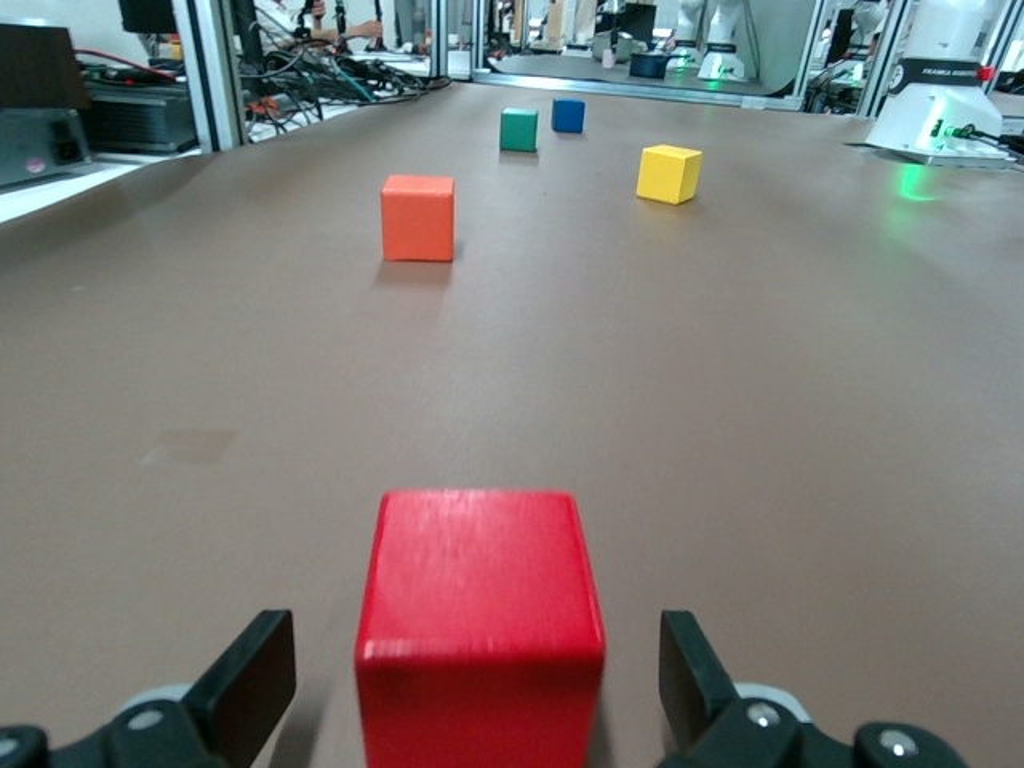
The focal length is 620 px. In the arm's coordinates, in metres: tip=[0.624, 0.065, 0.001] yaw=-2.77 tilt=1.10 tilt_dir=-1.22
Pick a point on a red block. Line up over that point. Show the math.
Red block: at (482, 631)
Spot straight below the gripper: (478, 625)
Error right in the image ≈ 0.001 m
Error up in the image ≈ -0.027 m
Image right, in the arm's axes = (cos(yaw), sin(yaw)) = (cos(-2.77), sin(-2.77)) = (-0.932, -0.363)
Image up, in the arm's axes = (-sin(yaw), cos(yaw)) = (0.363, -0.932)
Move = error right × image right + error up × image up = 0.001 × (-0.932, -0.363) + (-0.027) × (0.363, -0.932) = (-0.011, 0.025) m
Target = tip + move = (0.624, 0.065) + (-0.011, 0.025) = (0.613, 0.090) m
Distance to move = √((-0.011)² + 0.025²) = 0.027 m
Lined up before moving (within 0.02 m)? 0.027 ≥ 0.02, so no
